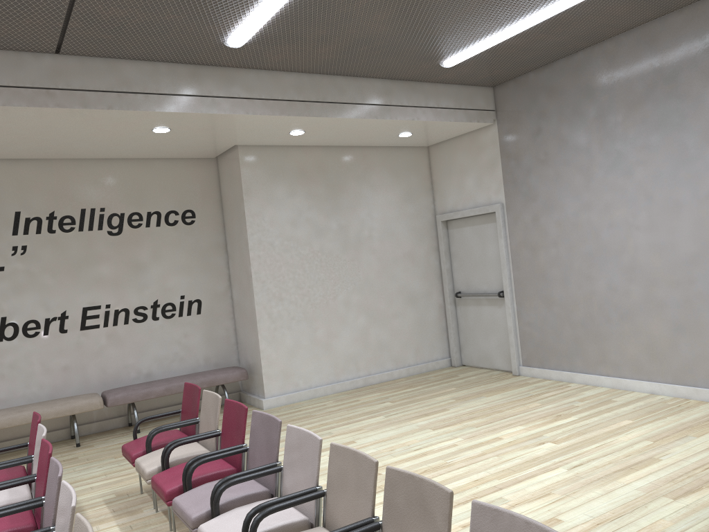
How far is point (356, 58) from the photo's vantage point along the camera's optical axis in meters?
6.65

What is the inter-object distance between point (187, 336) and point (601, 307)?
17.8ft

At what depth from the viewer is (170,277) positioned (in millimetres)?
8434

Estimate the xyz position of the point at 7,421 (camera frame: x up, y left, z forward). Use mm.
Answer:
(-1730, 3870, 6857)

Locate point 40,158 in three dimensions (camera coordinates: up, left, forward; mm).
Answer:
(1345, 3926, 7677)

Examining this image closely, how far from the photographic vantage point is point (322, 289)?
8.68 meters

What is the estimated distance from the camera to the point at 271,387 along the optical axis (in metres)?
8.21

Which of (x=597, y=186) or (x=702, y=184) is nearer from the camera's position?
(x=702, y=184)

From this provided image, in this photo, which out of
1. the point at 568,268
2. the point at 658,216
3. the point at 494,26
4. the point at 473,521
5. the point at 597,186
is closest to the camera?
the point at 473,521

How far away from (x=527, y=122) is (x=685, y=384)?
368cm

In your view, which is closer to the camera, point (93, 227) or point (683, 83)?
point (683, 83)

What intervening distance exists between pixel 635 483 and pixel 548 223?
4.06 meters

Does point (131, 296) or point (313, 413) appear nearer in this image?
point (313, 413)

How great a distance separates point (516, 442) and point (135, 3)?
495cm

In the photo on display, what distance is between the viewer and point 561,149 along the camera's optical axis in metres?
7.59

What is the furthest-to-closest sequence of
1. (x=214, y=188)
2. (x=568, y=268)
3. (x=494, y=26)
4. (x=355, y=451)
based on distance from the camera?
(x=214, y=188) > (x=568, y=268) > (x=494, y=26) > (x=355, y=451)

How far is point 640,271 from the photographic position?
6.84 metres

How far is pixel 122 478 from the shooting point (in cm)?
584

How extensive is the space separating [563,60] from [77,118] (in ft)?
18.2

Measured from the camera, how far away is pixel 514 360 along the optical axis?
8534 mm

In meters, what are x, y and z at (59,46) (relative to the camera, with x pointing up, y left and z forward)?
(2.00, 2.67, 5.57)

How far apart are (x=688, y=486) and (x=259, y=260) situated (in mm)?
5558

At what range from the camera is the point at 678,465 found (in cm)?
470
